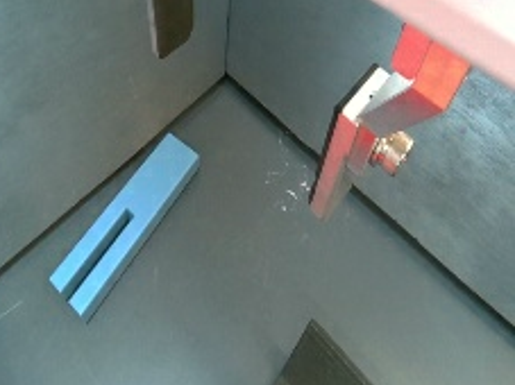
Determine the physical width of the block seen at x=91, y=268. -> Roughly 4.2cm
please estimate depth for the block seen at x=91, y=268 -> Roughly 30.8cm
